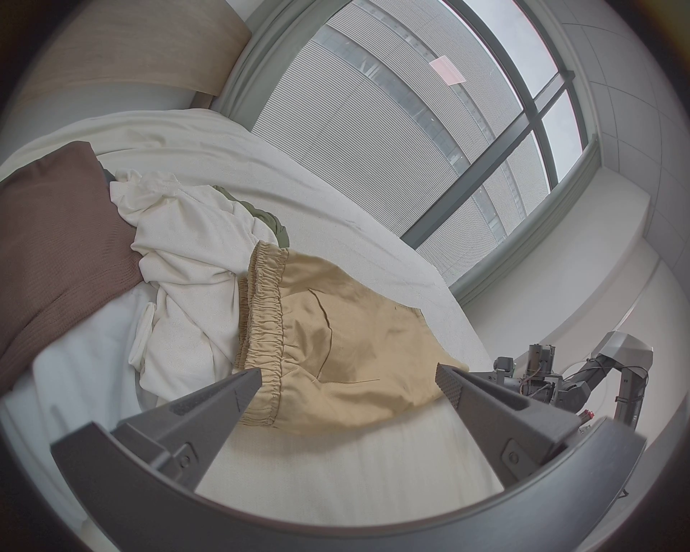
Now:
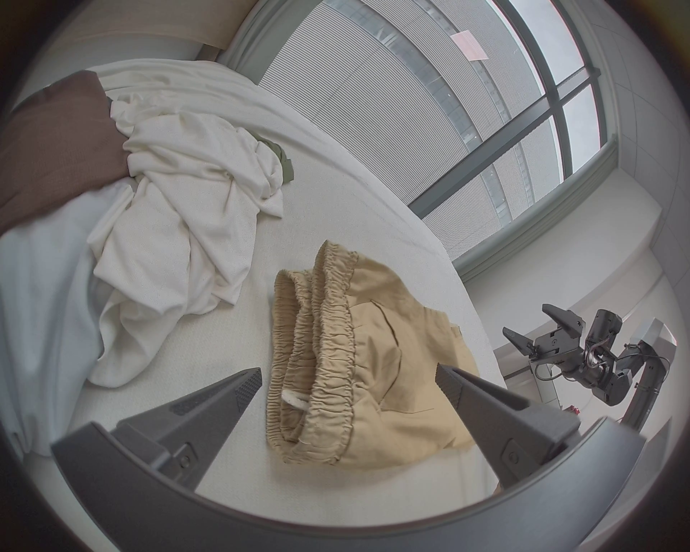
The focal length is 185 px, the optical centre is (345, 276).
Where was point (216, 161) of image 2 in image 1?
[220, 264]
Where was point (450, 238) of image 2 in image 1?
[447, 261]
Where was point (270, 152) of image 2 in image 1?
[265, 228]
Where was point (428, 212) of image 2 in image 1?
[424, 239]
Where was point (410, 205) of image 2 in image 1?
[403, 234]
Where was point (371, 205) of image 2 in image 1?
[365, 250]
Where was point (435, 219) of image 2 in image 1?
[431, 245]
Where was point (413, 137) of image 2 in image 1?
[402, 169]
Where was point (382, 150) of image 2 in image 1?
[374, 184]
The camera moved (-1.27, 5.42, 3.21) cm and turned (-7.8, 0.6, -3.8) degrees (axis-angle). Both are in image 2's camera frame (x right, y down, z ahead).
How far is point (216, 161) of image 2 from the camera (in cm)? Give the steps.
Match in image 1: (220, 264)
Lens distortion: too large to triangulate
Depth by eye ≈ 11.7 cm
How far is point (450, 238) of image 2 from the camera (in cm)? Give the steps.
Match in image 1: (447, 261)
Lens distortion: too large to triangulate
Depth by eye ≈ 152.2 cm
